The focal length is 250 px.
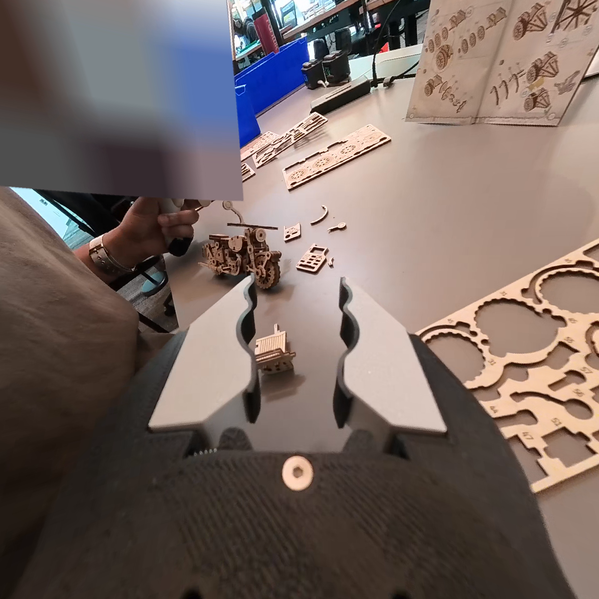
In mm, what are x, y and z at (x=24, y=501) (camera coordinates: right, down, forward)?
(-162, 119, 148)

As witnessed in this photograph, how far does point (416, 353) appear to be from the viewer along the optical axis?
8.3cm

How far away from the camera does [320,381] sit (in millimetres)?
181

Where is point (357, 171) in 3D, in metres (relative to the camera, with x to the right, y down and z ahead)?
(0.081, -0.178, 0.349)

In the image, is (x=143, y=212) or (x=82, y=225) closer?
(x=143, y=212)

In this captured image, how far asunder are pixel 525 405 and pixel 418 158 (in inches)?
11.46

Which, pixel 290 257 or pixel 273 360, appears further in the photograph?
pixel 290 257

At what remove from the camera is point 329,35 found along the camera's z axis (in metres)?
2.307

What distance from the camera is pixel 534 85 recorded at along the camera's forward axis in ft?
0.828

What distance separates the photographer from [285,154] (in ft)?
1.653

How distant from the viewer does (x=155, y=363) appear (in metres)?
0.079

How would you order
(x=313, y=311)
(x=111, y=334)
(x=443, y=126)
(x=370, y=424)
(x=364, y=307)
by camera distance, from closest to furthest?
1. (x=370, y=424)
2. (x=364, y=307)
3. (x=313, y=311)
4. (x=111, y=334)
5. (x=443, y=126)

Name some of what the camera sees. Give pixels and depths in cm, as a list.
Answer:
- table [437, 226]: 22.8 cm
- cut-out sheet [505, 366]: 14.2 cm
- small slatted block [274, 351]: 18.3 cm
- motorcycle [241, 256]: 26.7 cm

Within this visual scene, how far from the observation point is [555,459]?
4.40 inches

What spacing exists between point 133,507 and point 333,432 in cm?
13.1

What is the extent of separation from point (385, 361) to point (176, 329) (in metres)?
1.604

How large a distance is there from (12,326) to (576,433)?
0.329m

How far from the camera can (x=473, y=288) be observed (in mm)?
179
